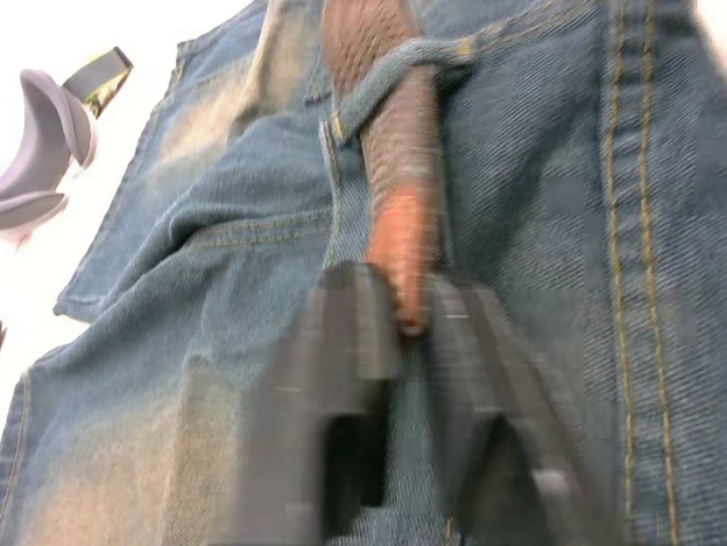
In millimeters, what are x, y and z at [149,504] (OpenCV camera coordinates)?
(-73, 79, 154)

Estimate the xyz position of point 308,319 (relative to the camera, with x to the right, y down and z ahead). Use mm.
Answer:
(-9, 7, 71)

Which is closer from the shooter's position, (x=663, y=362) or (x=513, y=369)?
(x=513, y=369)

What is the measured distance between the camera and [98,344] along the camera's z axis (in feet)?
0.632

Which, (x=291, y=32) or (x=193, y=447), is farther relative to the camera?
(x=291, y=32)

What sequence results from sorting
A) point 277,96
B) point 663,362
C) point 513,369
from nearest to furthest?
point 513,369
point 663,362
point 277,96

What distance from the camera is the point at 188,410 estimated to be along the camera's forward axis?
0.155m

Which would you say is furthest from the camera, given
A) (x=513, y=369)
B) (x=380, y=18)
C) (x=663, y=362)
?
(x=380, y=18)

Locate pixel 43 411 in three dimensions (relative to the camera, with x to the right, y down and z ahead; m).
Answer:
(-0.153, 0.066, 0.215)

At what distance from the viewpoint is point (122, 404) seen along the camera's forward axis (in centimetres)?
18.4

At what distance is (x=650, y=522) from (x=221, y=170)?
164mm

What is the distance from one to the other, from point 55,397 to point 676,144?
0.842 ft

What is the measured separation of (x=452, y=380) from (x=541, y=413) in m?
0.013

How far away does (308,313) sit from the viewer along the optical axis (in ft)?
0.238

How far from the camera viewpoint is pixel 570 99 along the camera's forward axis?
0.347ft

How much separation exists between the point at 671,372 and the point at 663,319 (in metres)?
0.010

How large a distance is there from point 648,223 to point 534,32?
0.059 m

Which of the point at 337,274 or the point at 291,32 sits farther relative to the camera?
the point at 291,32

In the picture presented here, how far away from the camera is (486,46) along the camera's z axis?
12.5 centimetres

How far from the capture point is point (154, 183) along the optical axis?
262mm

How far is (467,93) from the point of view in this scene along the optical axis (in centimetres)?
12.4

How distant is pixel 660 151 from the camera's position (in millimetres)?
97
